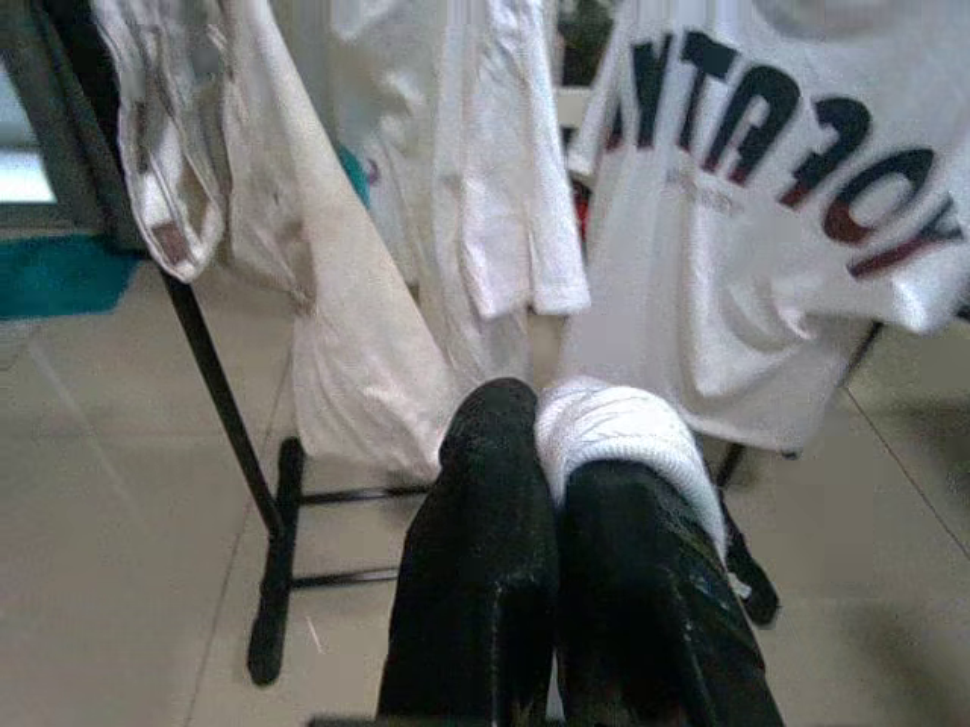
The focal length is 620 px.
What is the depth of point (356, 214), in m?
0.377
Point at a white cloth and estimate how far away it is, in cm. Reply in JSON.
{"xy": [591, 420], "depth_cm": 7.3}
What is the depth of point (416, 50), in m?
0.437
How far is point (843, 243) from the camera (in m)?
0.556
